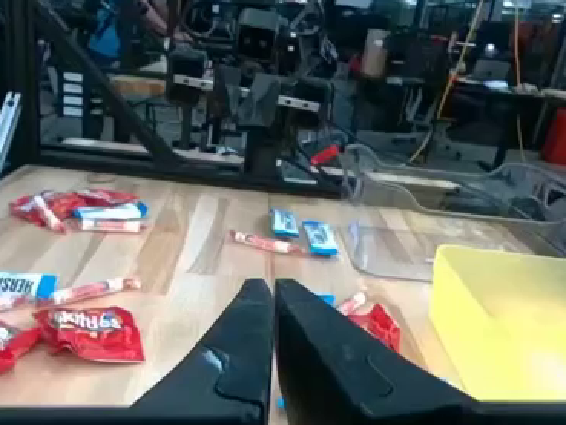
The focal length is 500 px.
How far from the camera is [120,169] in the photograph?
747 millimetres

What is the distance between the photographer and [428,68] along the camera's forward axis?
12.968 ft

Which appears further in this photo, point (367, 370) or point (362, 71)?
point (362, 71)

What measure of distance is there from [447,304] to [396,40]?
146.18 inches

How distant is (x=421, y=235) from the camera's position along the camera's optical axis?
677 millimetres

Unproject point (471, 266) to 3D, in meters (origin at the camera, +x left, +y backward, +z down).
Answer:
(-0.173, -0.481, 0.050)

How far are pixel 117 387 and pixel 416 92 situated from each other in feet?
13.383

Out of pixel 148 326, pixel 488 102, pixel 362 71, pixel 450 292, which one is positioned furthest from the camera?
pixel 488 102

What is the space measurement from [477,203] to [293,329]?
772 mm

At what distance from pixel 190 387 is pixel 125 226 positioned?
0.522 metres

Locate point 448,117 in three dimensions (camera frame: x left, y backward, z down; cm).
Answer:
(-136.2, -431.5, -78.9)

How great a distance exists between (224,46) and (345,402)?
0.598 meters

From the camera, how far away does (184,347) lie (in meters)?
0.379

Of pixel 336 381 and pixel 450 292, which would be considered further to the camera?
pixel 450 292

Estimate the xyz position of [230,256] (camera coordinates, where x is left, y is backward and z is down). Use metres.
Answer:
(0.057, -0.538, 0.048)

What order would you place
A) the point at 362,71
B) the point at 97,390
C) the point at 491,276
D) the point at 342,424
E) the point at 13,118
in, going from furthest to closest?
1. the point at 362,71
2. the point at 13,118
3. the point at 491,276
4. the point at 97,390
5. the point at 342,424

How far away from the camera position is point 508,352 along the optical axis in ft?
1.094

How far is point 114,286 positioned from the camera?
0.438 m

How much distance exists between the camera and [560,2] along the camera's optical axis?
4380 mm

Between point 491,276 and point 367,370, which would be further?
point 491,276

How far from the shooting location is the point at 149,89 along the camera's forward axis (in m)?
1.668

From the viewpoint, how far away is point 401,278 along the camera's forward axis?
0.550m

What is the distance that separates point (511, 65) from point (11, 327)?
4770 mm
